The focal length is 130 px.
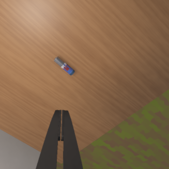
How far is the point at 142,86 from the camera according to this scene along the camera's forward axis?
42.0cm

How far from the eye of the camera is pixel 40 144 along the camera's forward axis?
0.511 metres

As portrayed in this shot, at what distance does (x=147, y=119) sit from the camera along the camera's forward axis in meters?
1.740

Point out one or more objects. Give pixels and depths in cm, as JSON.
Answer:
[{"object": "battery", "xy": [64, 65], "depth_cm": 33.8}]

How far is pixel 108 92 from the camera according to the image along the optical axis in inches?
16.50

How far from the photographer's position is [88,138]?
51.4cm

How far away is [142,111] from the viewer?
1672 millimetres

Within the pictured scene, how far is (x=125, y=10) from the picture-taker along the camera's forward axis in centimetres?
30.6

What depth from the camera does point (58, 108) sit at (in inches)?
16.97
